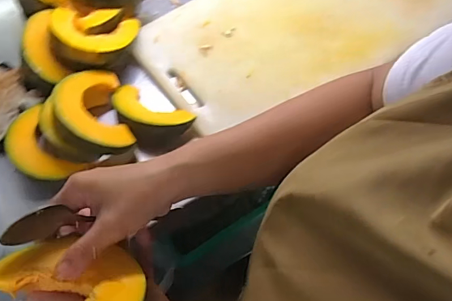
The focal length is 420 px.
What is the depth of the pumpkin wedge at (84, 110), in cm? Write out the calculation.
Opposite edges: (77, 72), (102, 156)
Physical span ≈ 10.8 cm
Span in pixels = √((102 − 77)² + (156 − 72)²) = 88 px
Distance from the camera = focal length × physical span ÷ span in pixels = 420 × 10.8 ÷ 88 = 51.5 cm
